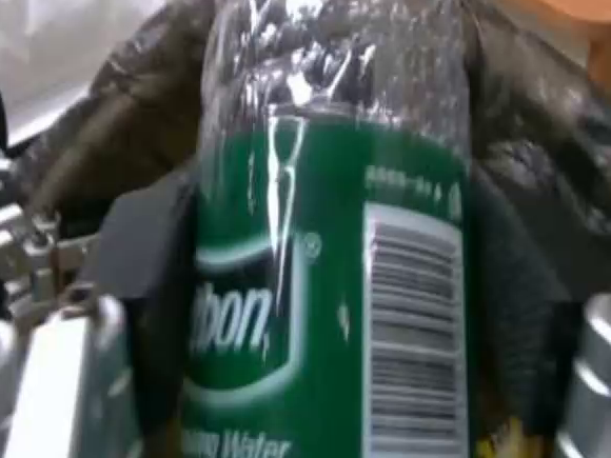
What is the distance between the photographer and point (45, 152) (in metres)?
0.194

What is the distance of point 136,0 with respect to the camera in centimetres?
49.1

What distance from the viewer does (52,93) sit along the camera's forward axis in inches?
19.47

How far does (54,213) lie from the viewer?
19.9 cm

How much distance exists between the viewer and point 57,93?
49.7 cm

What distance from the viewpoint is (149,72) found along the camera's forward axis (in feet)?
0.599
